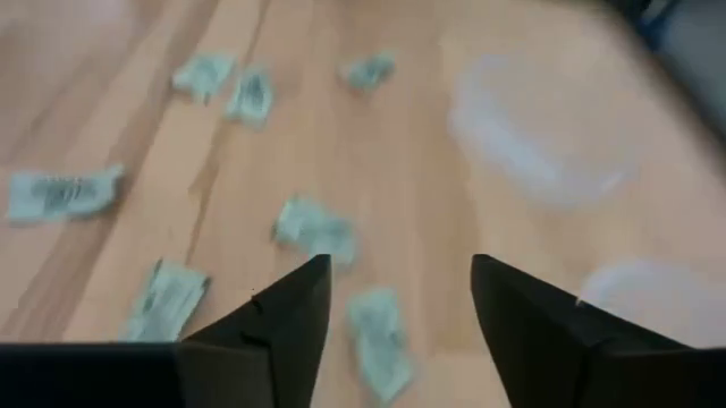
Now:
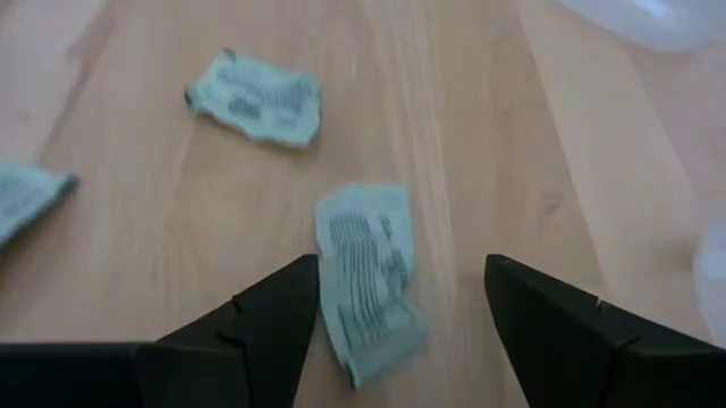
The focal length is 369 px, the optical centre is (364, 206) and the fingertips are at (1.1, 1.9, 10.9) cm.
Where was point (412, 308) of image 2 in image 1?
[404, 360]
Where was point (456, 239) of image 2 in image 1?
[427, 322]
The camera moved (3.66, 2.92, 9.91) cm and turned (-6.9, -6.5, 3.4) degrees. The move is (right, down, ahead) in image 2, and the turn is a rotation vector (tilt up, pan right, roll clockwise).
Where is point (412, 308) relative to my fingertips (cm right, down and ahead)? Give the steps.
Match in image 1: (404, 360)
Lens distortion: small
With the camera's turn undone = (404, 360) rotated by (6.9, 6.5, -3.4) degrees = (452, 309)
Shift in x = 452 - 412 = 40 px
Pixels from centre = 452 - 364 = 88 px
Depth = (focal length * move right - pixels from centre * move ahead) / shift = (369 * 3.66 - 88 * 9.91) / 40 = (1350.54 - 872.08) / 40 = 478.46 / 40 = 12.0 cm
Right of the camera = (x - centre x) * depth / focal length = (412 - 364) * 12.0 / 369 = 1.6 cm
Down from the camera = (y - centre y) * depth / focal length = (308 - 206) * 12.0 / 369 = 3.3 cm
Offset = (right, down, depth) - fingertips = (1.6, 3.3, 12.0) - (1.1, 1.9, 10.9) = (0.5, 1.4, 1.1) cm
Between the fingers? maybe
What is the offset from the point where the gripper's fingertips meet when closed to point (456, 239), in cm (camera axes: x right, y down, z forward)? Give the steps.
Match in image 1: (427, 322)
Lens distortion: small
With the camera's turn undone = (427, 322) rotated by (6.9, 6.5, -3.4) degrees = (474, 272)
Shift in y = 272 - 239 = 33 px
Pixels from centre = 272 - 206 = 66 px
Depth = (focal length * move down - pixels from centre * move ahead) / shift = (369 * 2.92 - 66 * 9.91) / 33 = (1077.48 - 654.06) / 33 = 423.42 / 33 = 12.8 cm
Right of the camera = (x - centre x) * depth / focal length = (456 - 364) * 12.8 / 369 = 3.2 cm
Down from the camera = (y - centre y) * depth / focal length = (239 - 206) * 12.8 / 369 = 1.1 cm
Offset = (right, down, depth) - fingertips = (3.2, 1.1, 12.8) - (1.1, 1.9, 10.9) = (2.1, -0.8, 1.9) cm
Between the fingers? no
